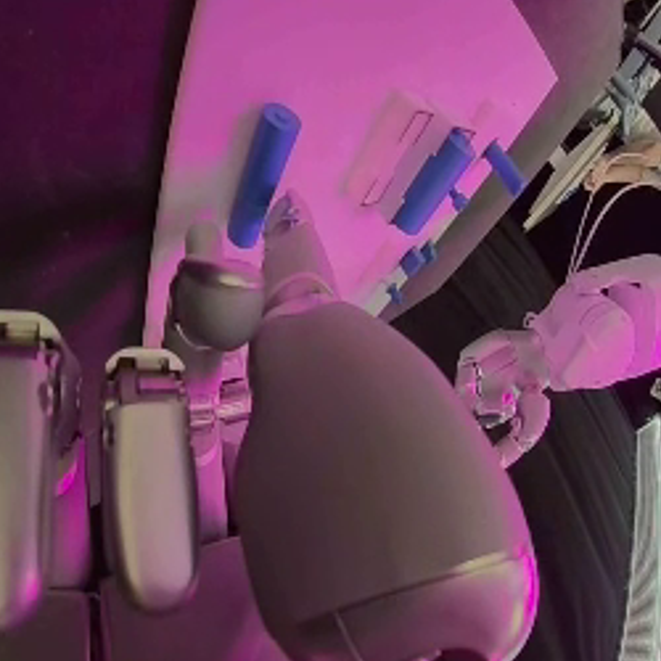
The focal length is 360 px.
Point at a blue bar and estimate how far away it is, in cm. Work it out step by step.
Location: (260, 170)
Endpoints: (239, 243), (284, 108)
Size in pixels = sqrt((284 - 239)^2 + (243 - 108)^2) = 142 px
Physical size ≈ 4.8 cm
Distance = focal length * physical size / size in pixels = 360 * 4.8 / 142 = 12.2 cm
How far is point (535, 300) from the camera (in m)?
1.793
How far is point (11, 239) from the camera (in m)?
0.095
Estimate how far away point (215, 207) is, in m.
0.141
